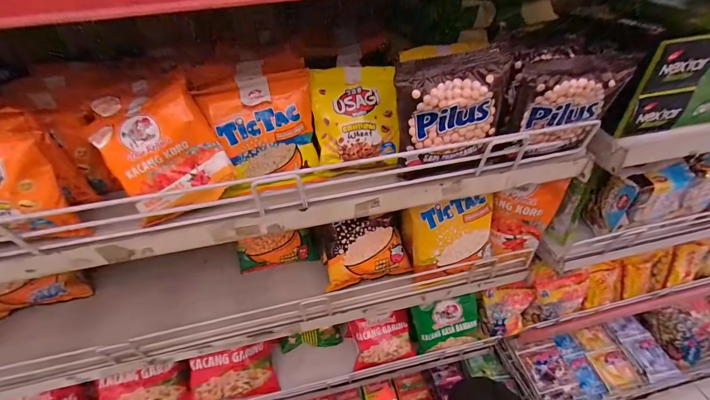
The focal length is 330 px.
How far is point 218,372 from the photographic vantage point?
57.7 cm

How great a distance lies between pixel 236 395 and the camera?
1.917 ft

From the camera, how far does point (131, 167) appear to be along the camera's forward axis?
0.901 ft

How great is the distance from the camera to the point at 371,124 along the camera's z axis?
1.039 feet

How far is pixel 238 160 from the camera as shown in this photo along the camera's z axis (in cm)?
31.4

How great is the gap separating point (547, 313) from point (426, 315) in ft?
0.753

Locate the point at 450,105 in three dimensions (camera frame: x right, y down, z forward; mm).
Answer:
(81, -80, 278)

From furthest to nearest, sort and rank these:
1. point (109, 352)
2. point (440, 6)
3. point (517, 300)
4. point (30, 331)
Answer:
point (517, 300) → point (30, 331) → point (109, 352) → point (440, 6)

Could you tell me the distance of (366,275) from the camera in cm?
46.8

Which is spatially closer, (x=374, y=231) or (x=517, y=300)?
(x=374, y=231)

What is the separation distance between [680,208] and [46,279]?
92.3 cm

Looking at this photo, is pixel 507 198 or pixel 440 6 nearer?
pixel 440 6

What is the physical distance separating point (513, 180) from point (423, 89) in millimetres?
156

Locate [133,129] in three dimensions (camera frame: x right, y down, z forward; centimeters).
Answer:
(-18.0, -5.7, 26.9)

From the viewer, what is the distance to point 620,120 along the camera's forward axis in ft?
1.177

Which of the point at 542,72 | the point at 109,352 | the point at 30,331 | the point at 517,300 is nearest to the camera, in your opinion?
the point at 542,72

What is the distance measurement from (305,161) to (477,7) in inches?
9.10

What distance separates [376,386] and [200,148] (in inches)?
29.18

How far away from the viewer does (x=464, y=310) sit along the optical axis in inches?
23.73

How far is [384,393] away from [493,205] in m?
0.273

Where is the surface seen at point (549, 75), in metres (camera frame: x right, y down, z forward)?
(0.166, -0.106, 0.281)

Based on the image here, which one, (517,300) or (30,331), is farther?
(517,300)

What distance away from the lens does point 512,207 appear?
1.445 feet
